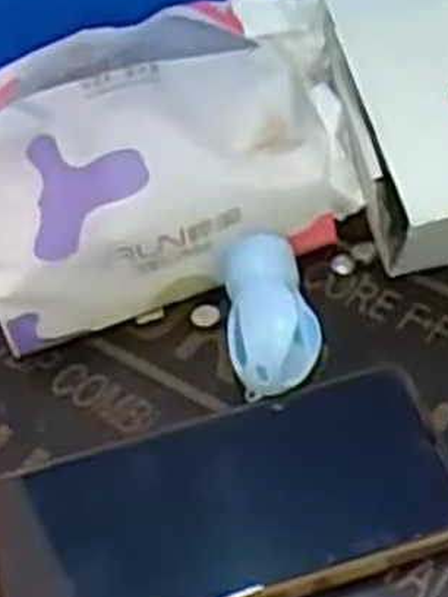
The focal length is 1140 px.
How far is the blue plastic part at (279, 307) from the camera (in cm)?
44.6
